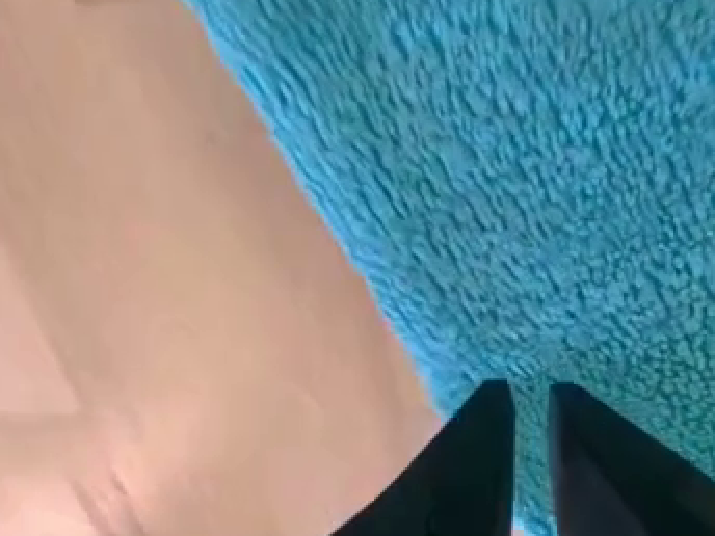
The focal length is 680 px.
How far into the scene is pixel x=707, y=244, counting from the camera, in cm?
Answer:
11.2
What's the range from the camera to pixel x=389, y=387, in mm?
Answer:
156
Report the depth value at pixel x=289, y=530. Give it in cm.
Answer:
18.4
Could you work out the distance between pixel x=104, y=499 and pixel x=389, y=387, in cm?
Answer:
10.2
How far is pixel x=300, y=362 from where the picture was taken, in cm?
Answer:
16.2
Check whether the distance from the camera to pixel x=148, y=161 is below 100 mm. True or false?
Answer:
False
